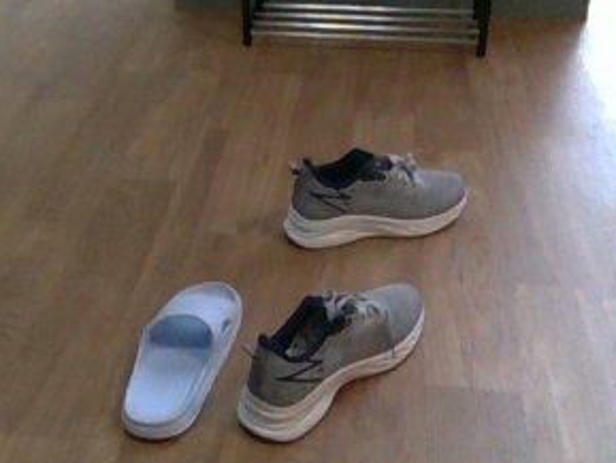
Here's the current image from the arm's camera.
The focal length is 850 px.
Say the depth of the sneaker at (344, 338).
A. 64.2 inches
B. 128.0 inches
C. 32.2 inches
C
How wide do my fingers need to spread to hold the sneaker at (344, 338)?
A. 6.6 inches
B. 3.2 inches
B
